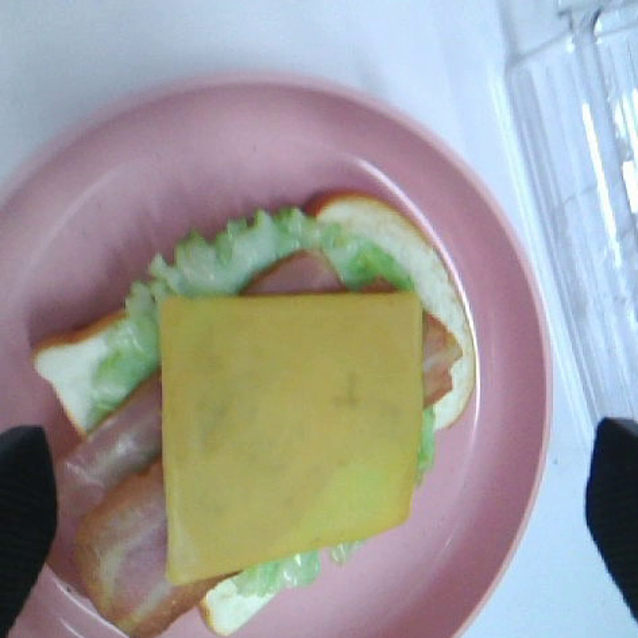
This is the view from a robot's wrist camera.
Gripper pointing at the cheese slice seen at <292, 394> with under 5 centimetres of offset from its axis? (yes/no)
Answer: Yes.
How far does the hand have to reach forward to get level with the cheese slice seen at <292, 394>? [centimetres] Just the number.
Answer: 7.9
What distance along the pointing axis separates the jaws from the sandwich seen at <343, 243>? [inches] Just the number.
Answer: 4.2
